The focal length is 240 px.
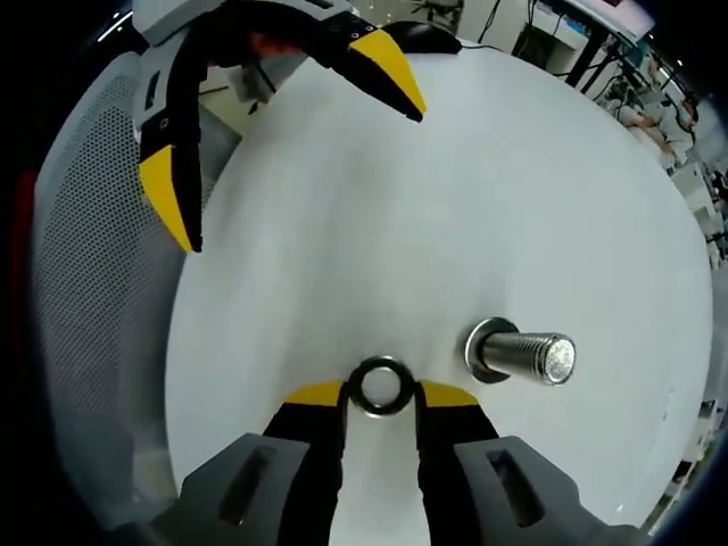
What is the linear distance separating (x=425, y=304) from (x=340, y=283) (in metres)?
0.048

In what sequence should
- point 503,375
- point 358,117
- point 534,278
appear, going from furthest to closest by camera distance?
point 358,117, point 534,278, point 503,375

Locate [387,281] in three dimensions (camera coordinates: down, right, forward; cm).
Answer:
(0.1, 0.8, 13.3)

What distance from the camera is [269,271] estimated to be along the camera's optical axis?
136mm

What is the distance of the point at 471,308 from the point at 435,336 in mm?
26

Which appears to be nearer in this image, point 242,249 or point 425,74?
point 242,249

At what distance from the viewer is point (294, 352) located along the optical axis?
127 millimetres

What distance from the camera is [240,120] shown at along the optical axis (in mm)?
167

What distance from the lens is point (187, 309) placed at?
133 millimetres

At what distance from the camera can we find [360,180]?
14.6 centimetres

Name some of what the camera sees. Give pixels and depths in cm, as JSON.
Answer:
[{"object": "large upright bolt", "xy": [524, 354], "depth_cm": 7.0}]

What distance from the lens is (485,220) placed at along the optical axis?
13.9cm

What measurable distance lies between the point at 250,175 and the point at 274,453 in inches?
6.79

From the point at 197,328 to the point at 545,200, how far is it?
26.7 cm

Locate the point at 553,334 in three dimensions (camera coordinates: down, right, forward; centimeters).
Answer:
(1.9, 6.2, 6.4)

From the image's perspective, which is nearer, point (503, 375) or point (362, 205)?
point (503, 375)

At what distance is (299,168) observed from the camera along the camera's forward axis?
0.493ft

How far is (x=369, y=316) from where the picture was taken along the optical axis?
13.0 centimetres
